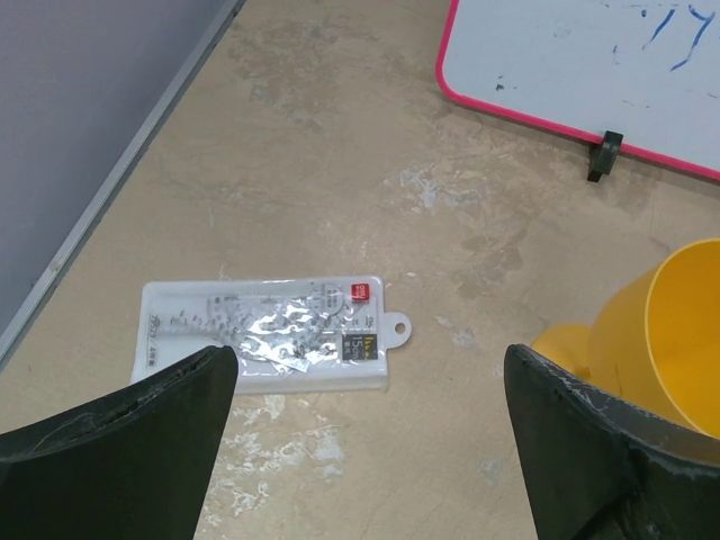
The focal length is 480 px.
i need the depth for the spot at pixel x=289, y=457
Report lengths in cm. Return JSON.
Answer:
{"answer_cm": 32.6}
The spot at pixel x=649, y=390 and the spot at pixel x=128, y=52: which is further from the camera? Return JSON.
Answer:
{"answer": "spot at pixel x=128, y=52"}
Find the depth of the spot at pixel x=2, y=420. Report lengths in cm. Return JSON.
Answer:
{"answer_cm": 33.8}
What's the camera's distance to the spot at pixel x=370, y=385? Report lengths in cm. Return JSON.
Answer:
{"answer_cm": 33.7}
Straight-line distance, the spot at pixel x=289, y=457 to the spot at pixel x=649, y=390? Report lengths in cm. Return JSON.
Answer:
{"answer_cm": 22.9}
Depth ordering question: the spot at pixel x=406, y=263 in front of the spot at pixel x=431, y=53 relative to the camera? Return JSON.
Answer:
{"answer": true}
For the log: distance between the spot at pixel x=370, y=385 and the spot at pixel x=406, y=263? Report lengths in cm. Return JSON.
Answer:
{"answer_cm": 9.4}
